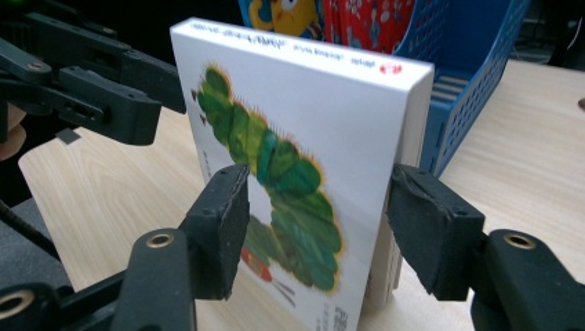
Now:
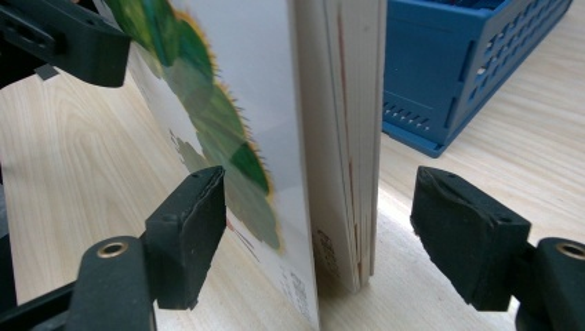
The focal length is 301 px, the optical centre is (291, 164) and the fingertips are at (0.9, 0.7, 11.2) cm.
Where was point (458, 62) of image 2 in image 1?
[435, 136]
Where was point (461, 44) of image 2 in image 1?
[436, 126]
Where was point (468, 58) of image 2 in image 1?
[441, 133]
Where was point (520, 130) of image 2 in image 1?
[481, 175]
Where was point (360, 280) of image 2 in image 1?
[387, 295]
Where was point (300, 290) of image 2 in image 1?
[341, 321]
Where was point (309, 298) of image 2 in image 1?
[350, 325]
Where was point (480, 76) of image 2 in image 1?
[449, 139]
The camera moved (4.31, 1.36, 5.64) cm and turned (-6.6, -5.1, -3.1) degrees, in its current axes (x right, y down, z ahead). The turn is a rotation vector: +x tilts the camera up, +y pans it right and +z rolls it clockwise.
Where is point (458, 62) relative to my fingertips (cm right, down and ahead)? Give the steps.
In image 1: (435, 136)
Lens distortion: small
Without the rotation = (435, 136) rotated by (6.6, 5.1, 3.1) degrees = (475, 107)
Disparity in y = 107 - 62 = 45 px
Pixels from centre = 107 - 164 = -57 px
Depth = (focal length * move down - pixels from centre * move ahead) / disparity = (301 * 1.36 - (-57) * 5.64) / 45 = (409.36 - (-321.48)) / 45 = 730.84 / 45 = 16.2 cm
Right of the camera: about 9.1 cm
Down from the camera: about -5.6 cm
From the fingertips = (right, down, depth) - fingertips = (9.1, -5.6, 16.2) - (0.9, 0.7, 11.2) = (8.2, -6.3, 5.0) cm
Is that point where the fingertips would close? no
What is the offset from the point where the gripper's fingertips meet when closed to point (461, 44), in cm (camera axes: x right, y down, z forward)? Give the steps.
In image 1: (436, 126)
Lens distortion: small
Without the rotation = (436, 126) rotated by (6.6, 5.1, 3.1) degrees = (477, 97)
Disparity in y = 97 - 44 = 53 px
Pixels from centre = 97 - 164 = -67 px
Depth = (focal length * move down - pixels from centre * move ahead) / disparity = (301 * 1.36 - (-67) * 5.64) / 53 = (409.36 - (-377.88)) / 53 = 787.24 / 53 = 14.9 cm
Right of the camera = (x - centre x) * depth / focal length = (461 - 291) * 14.9 / 301 = 8.4 cm
Down from the camera = (y - centre y) * depth / focal length = (44 - 164) * 14.9 / 301 = -5.9 cm
From the fingertips = (right, down, depth) - fingertips = (8.4, -5.9, 14.9) - (0.9, 0.7, 11.2) = (7.5, -6.6, 3.7) cm
Is that point where the fingertips would close? no
